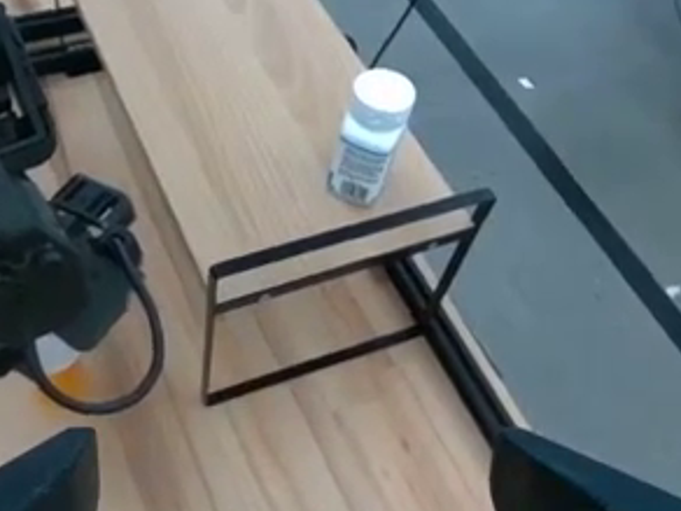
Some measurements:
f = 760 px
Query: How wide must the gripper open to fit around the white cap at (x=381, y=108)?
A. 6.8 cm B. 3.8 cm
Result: B
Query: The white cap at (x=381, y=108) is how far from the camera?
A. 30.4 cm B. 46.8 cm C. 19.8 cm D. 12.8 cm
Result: B
